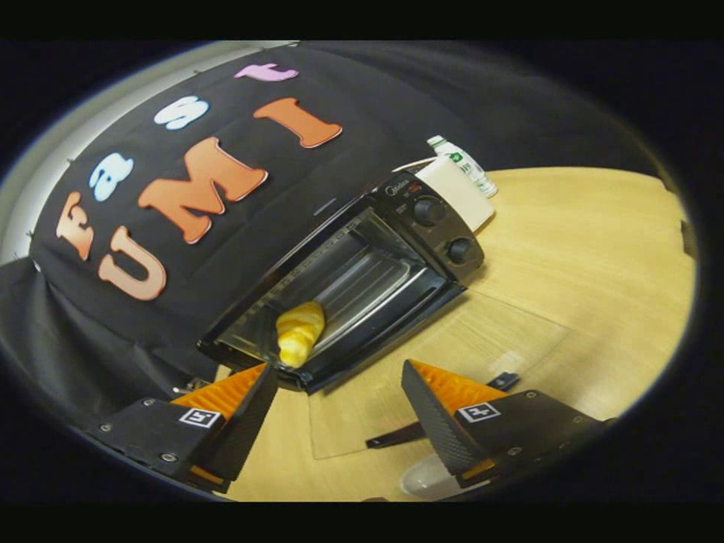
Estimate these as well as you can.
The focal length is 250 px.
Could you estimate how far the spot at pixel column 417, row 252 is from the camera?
28.1 centimetres
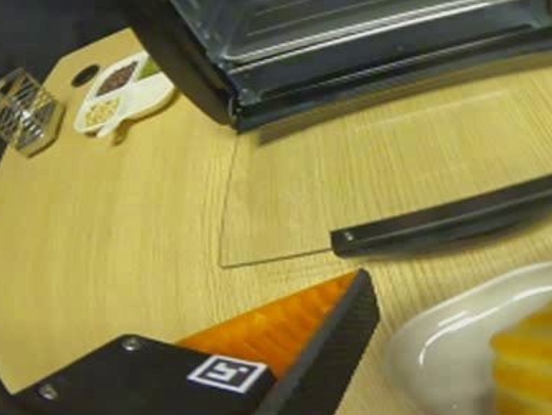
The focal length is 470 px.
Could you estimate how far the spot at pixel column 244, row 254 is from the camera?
34.9 centimetres
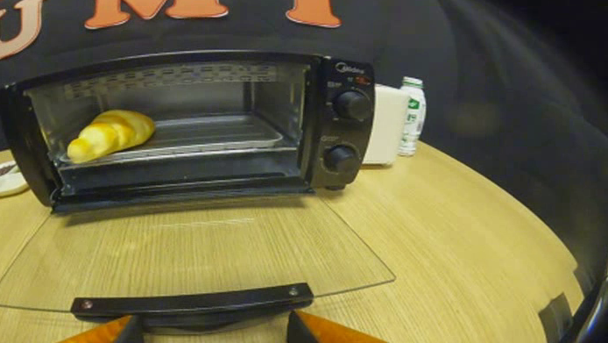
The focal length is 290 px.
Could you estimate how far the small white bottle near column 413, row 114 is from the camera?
52.2 centimetres
